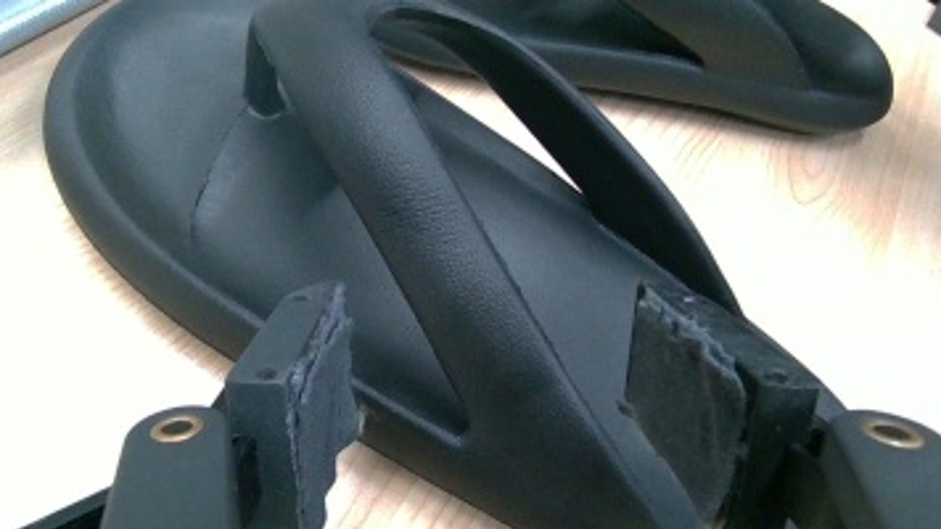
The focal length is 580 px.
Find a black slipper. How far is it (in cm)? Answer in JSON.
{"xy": [284, 183], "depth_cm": 16.8}
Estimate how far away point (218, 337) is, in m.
0.151
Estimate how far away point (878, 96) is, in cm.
27.7
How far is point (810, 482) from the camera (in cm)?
7.1
